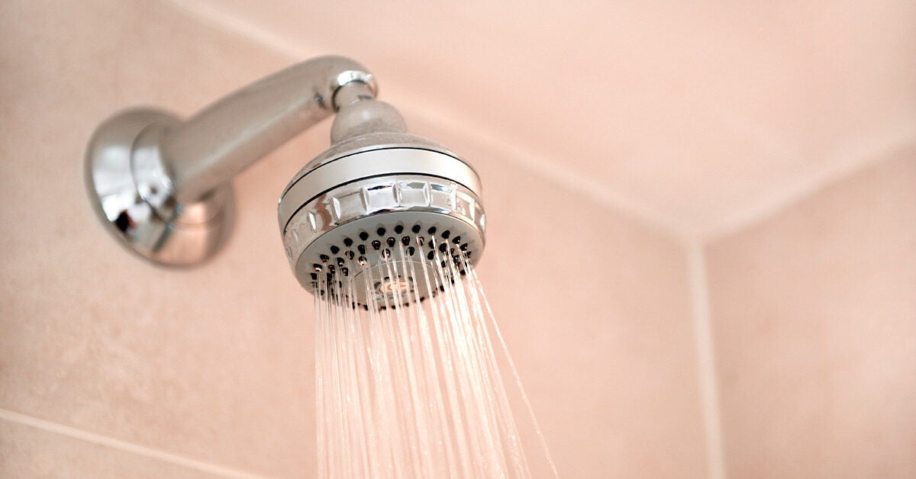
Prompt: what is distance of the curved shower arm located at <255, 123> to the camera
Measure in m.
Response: 0.593 metres

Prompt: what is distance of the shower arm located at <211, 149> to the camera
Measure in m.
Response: 0.613 metres

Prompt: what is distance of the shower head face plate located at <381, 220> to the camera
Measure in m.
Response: 0.501 metres

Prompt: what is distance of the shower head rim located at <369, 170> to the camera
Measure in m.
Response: 0.503 metres

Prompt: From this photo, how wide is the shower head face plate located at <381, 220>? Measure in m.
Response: 0.075 metres

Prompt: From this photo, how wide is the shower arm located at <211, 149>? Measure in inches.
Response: 2.1 inches

